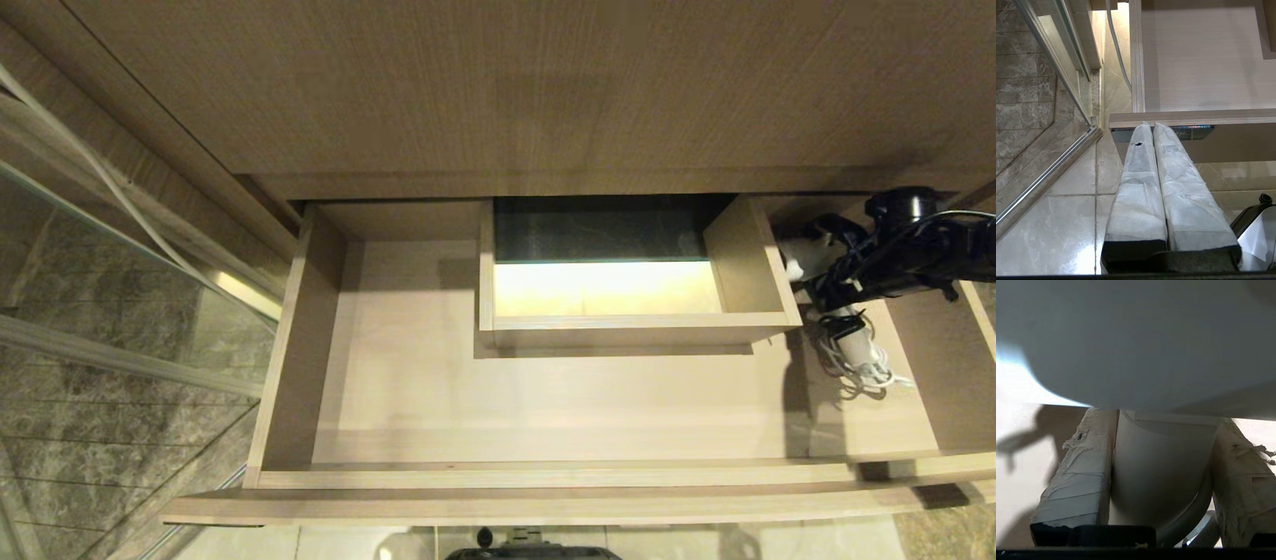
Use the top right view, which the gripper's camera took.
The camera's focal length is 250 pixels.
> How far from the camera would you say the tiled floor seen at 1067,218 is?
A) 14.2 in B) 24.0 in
B
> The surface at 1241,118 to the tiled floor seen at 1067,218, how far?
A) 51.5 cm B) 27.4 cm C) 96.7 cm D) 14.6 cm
A
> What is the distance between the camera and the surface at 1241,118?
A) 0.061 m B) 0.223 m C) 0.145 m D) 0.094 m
B
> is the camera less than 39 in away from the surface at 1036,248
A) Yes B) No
A
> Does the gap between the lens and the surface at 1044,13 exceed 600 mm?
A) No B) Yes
A
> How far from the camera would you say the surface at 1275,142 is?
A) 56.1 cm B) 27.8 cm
B
